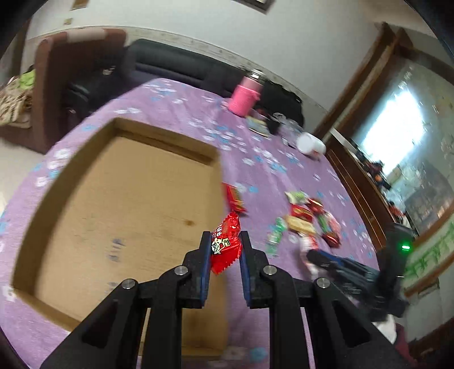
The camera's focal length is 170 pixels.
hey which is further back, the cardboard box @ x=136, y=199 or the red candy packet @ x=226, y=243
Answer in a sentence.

Between the cardboard box @ x=136, y=199 and the red candy packet @ x=226, y=243, the object deeper in the scene is the cardboard box.

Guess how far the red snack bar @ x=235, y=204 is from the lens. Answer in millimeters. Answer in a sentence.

In camera coordinates, the red snack bar @ x=235, y=204 has a depth of 273mm.

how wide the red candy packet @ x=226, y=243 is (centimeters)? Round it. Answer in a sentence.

The width across the red candy packet @ x=226, y=243 works out to 2cm.

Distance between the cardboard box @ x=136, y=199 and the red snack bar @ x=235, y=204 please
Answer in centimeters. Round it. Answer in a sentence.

The cardboard box @ x=136, y=199 and the red snack bar @ x=235, y=204 sit about 15cm from each other.

